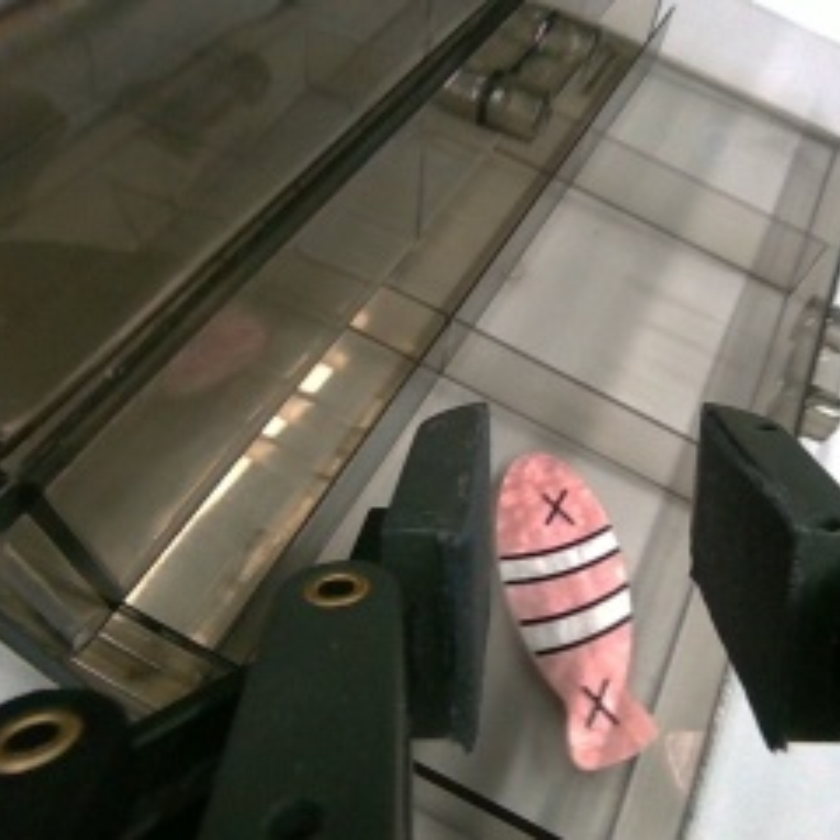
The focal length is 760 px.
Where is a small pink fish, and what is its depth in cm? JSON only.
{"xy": [561, 568], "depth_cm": 13.0}
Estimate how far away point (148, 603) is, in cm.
12.6
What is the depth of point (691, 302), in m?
0.185
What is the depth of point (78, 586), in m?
0.075
